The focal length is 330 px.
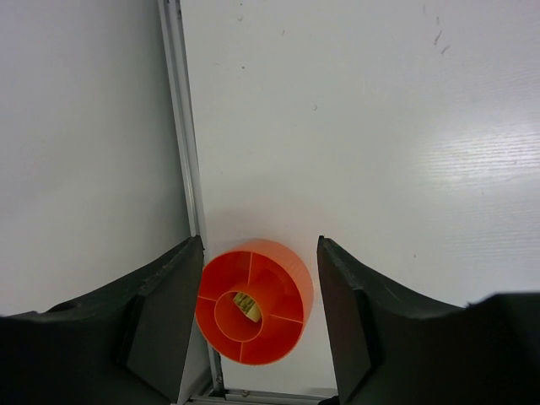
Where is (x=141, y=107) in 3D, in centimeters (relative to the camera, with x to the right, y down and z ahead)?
(-21.4, -15.5, 53.4)

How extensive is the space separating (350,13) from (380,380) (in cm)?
46.9

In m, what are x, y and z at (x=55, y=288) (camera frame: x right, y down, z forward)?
(-0.252, 0.100, 0.379)

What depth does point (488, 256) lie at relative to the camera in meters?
0.406

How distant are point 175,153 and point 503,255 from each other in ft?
1.735

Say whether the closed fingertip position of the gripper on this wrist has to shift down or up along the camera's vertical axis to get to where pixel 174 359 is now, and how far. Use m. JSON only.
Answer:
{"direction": "down", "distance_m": 0.032}

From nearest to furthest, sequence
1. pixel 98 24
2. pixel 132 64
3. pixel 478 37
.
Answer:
pixel 478 37 → pixel 98 24 → pixel 132 64

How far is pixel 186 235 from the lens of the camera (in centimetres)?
62.0

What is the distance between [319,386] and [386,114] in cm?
39.9

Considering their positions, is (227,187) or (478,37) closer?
(478,37)

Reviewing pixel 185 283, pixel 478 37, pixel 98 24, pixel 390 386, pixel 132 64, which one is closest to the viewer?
pixel 390 386

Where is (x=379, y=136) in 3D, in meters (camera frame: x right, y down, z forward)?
(0.139, -0.088, 0.433)

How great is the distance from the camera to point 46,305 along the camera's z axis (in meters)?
0.368

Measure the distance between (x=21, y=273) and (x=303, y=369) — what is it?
385 mm

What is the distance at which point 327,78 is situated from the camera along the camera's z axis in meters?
0.447

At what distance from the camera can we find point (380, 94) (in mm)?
428

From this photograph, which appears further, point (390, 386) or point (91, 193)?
point (91, 193)

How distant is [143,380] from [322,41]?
45.8 cm

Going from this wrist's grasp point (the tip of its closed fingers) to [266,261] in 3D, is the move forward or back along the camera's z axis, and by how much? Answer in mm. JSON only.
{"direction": "forward", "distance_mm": 308}

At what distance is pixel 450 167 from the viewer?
0.411m

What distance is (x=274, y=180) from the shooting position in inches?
18.93

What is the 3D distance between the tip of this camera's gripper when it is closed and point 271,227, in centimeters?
33.9

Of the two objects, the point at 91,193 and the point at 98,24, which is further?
the point at 98,24

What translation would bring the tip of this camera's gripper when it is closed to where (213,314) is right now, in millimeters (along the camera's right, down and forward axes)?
(-73, 129, 289)

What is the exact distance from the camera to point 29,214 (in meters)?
0.360

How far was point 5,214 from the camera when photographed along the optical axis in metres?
0.337

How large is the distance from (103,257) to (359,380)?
44.5 cm
